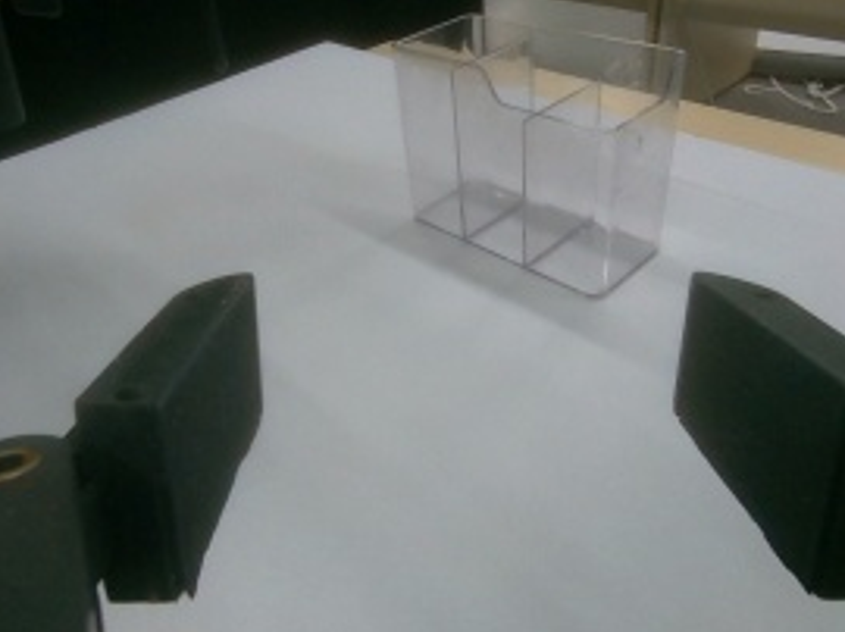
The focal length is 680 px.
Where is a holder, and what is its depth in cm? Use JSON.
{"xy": [568, 214], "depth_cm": 30.4}
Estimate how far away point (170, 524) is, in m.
0.069
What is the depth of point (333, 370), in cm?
29.8
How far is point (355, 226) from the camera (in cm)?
39.2
